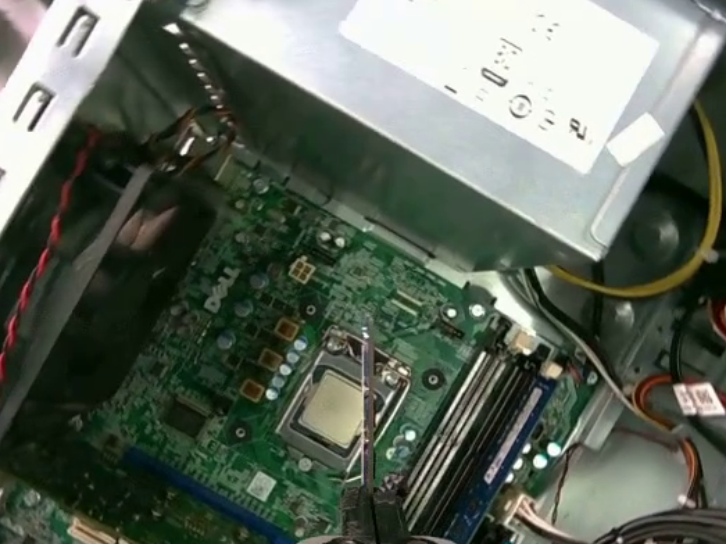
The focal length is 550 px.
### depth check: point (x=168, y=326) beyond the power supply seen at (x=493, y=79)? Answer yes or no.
Yes

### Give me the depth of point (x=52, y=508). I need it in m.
~0.277 metres

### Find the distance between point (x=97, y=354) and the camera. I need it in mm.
~198 millimetres

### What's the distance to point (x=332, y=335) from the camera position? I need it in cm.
~28.9 centimetres

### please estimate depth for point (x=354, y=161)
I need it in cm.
~19.8 centimetres

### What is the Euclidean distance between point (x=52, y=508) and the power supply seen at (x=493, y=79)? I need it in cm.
~29.5 centimetres

